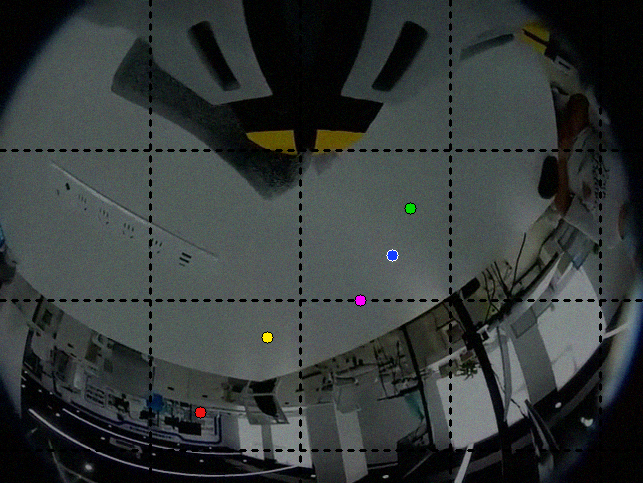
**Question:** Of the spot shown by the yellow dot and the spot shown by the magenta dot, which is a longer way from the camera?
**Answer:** spot shown by the yellow dot

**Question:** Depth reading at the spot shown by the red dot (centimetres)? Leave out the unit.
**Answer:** 374.7

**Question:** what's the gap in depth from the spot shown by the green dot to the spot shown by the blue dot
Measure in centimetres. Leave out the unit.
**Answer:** 5.4

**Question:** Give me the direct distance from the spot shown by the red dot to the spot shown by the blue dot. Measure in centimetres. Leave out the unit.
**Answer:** 626.9

